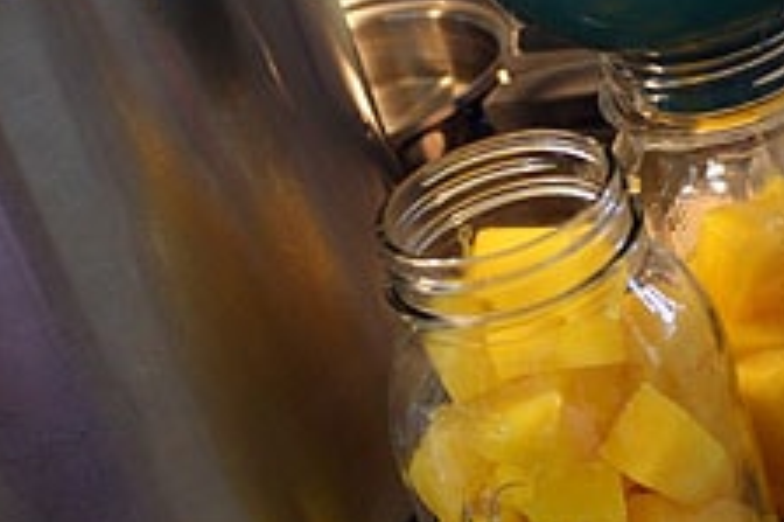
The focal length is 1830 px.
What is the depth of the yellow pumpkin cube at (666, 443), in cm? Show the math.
Opposite edges: (618, 415), (728, 490)
Real size ≈ 4.2 cm
Apparent size = √((728 - 618)² + (490 - 415)²) = 133 px
Depth = focal length · real size / apparent size = 1830 · 4.2 / 133 = 57.8 cm
